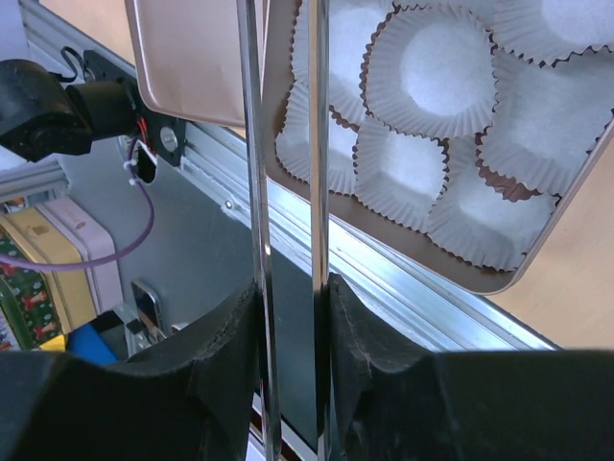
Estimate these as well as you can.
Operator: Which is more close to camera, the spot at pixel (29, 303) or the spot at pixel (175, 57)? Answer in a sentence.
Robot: Looking at the spot at pixel (29, 303) and the spot at pixel (175, 57), what sits nearer the lens is the spot at pixel (175, 57).
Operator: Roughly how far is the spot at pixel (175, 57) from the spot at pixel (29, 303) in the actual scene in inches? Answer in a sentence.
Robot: A string stretched from the spot at pixel (175, 57) to the spot at pixel (29, 303) would measure 18.9 inches.
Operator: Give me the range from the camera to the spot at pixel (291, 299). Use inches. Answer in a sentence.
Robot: The spot at pixel (291, 299) lies at roughly 16.0 inches from the camera.
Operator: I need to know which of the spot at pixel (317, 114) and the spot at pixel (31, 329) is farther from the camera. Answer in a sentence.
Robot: Looking at the spot at pixel (317, 114) and the spot at pixel (31, 329), the one further back is the spot at pixel (31, 329).
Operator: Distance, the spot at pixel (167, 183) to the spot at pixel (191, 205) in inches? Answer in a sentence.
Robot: The real-world distance between the spot at pixel (167, 183) and the spot at pixel (191, 205) is approximately 2.0 inches.
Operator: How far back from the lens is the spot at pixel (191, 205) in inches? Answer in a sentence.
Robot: By my estimate, the spot at pixel (191, 205) is 18.3 inches from the camera.
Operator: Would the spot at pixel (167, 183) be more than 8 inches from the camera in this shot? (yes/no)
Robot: yes
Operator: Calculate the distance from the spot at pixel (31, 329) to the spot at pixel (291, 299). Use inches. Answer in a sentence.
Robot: Measured in 3D, the distance from the spot at pixel (31, 329) to the spot at pixel (291, 299) is 19.7 inches.
